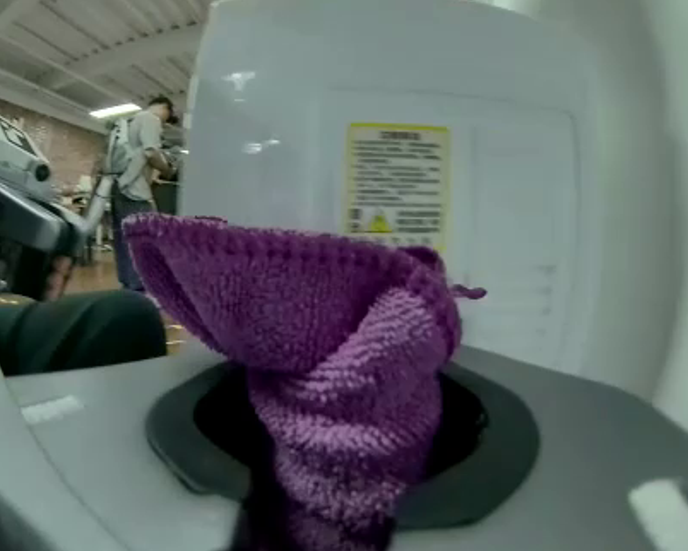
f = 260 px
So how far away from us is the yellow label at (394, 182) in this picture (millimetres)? around 136mm
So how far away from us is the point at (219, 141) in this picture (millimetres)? around 127mm
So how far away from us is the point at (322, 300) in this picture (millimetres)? around 65mm
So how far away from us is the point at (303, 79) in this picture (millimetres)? around 120mm
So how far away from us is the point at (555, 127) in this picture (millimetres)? around 128mm
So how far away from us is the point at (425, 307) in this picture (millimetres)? around 64mm
